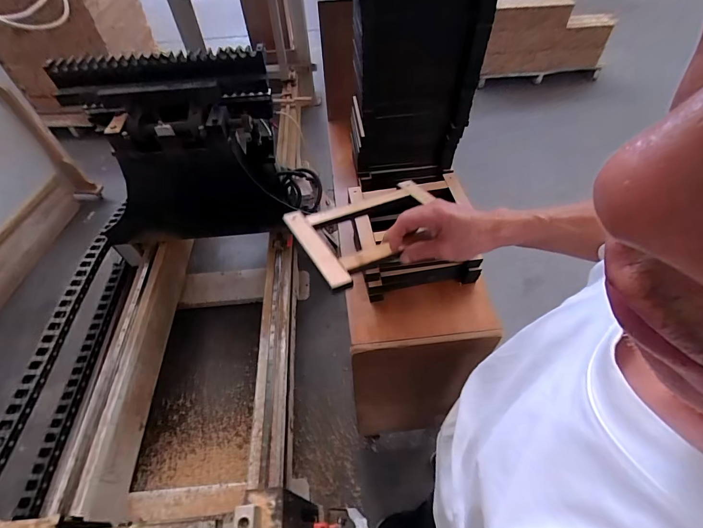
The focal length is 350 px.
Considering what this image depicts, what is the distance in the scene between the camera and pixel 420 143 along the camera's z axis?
86.5 cm

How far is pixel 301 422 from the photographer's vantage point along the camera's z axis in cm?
145.0

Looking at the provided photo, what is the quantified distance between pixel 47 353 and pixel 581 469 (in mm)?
1691

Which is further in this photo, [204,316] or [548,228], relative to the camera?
[204,316]

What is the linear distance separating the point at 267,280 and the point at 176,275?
1.804 ft

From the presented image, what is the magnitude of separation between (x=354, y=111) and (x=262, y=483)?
3.588 feet

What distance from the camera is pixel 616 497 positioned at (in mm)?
156

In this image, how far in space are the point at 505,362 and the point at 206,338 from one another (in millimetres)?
1585

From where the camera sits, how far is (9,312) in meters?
1.677

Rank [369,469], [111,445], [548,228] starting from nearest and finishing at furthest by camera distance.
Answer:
[548,228], [111,445], [369,469]

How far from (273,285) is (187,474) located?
80.2 cm

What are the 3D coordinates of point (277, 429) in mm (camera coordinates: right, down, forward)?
(-246, 548, 1167)

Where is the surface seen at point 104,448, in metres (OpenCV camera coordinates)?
(-0.846, 0.633, 1.209)

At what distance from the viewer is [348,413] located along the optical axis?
4.954ft

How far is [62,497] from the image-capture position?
107.6 centimetres

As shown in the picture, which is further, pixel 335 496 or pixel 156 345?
pixel 156 345

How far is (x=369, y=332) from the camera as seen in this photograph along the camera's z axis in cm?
72.4

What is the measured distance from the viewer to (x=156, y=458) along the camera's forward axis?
1.426 metres

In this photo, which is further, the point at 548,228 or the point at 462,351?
the point at 462,351

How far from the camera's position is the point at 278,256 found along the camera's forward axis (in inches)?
66.07

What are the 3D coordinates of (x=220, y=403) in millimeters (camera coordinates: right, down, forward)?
(-572, 605, 1534)

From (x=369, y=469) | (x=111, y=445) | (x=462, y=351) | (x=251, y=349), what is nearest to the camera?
(x=462, y=351)

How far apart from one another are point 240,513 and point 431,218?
1.489 ft
